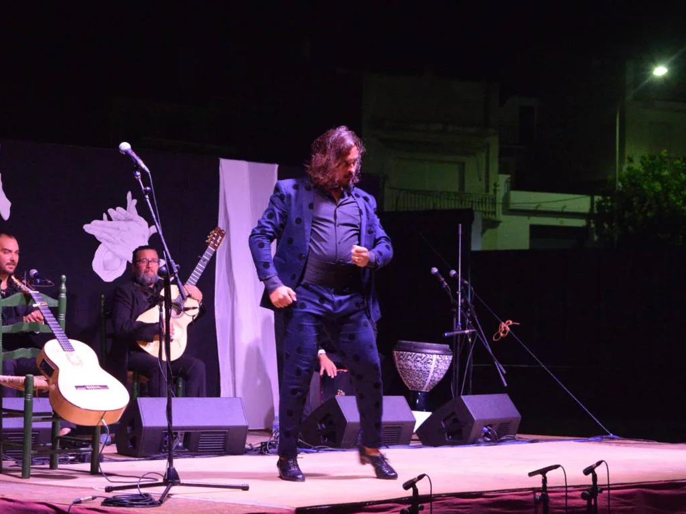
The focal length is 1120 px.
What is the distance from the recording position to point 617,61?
107ft

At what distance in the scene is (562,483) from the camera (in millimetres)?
4616

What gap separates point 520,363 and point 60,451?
22.9 feet

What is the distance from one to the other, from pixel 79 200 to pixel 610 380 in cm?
578

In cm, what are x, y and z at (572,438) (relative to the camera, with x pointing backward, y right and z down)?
(-833, 171, 135)

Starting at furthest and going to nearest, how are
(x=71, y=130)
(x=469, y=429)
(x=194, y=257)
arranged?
(x=71, y=130)
(x=194, y=257)
(x=469, y=429)

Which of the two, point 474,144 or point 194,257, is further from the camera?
point 474,144

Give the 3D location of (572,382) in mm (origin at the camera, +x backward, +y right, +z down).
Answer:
(-11329, 2327, 1275)

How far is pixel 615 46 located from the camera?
30.4 m

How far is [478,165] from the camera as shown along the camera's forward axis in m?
30.9

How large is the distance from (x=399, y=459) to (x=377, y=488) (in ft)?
5.62

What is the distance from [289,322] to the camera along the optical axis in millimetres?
4784

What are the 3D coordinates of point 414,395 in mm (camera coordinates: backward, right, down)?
(-8987, 573, 1112)

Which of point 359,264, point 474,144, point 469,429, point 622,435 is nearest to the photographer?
point 359,264

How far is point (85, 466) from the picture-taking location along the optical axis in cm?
574

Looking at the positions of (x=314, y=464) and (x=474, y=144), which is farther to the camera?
(x=474, y=144)

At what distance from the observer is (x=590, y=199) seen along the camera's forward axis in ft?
106

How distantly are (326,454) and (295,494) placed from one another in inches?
91.2

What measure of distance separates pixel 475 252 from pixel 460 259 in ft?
6.61

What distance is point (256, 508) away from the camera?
375 centimetres

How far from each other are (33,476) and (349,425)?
7.40 ft

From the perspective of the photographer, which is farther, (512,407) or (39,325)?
(512,407)

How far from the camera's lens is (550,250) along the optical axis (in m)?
10.9
